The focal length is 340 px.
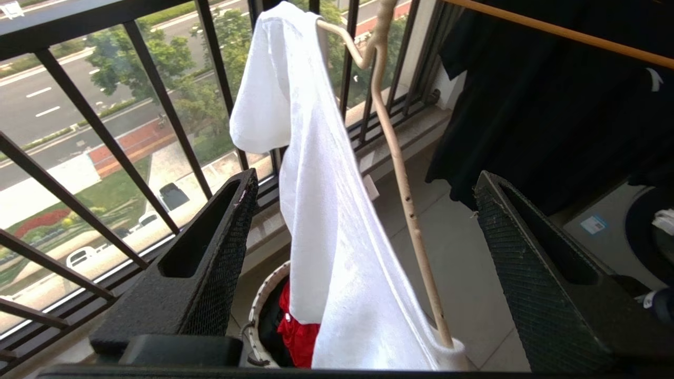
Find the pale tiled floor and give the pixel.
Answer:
(474, 253)

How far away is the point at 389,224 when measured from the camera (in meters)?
1.598

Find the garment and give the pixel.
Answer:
[326,221]

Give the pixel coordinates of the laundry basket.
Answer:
[256,308]

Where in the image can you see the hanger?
(408, 209)

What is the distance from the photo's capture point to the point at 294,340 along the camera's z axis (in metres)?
0.916
